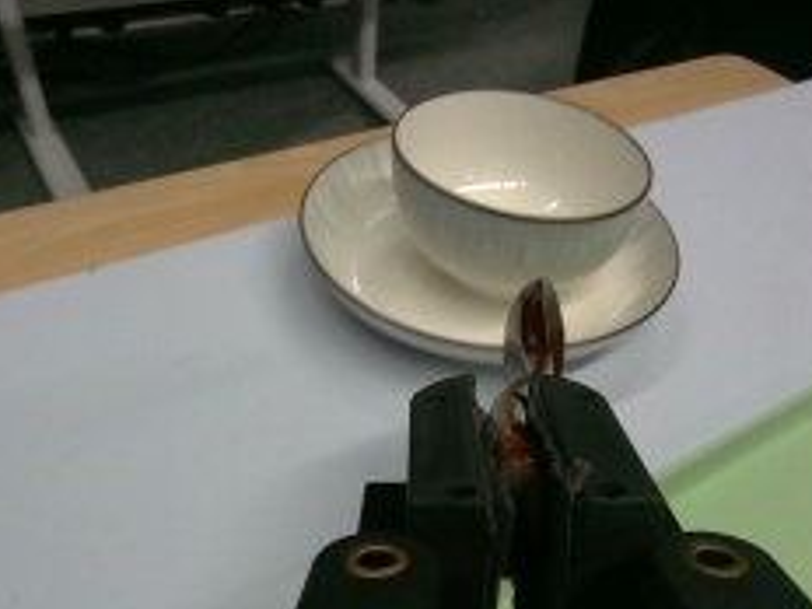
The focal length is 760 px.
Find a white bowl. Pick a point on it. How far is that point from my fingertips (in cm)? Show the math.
Where the fingertips would meet: pixel (499, 460), depth ≈ 11.2 cm
White bowl: pixel (519, 173), depth ≈ 37.4 cm
Ahead = object depth - fingertip depth = 37.4 - 11.2 = 26.2 cm
Right of the fingertips ≈ 3.5 cm
Down from the fingertips ≈ -12.6 cm
Distance = √(ahead² + right² + down²) = √(26.2² + 3.5² + (-12.6)²) = 29.3 cm
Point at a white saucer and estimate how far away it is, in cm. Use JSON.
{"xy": [400, 295], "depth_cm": 35.7}
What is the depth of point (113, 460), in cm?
28.5
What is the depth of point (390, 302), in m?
0.353
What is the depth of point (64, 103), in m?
1.645
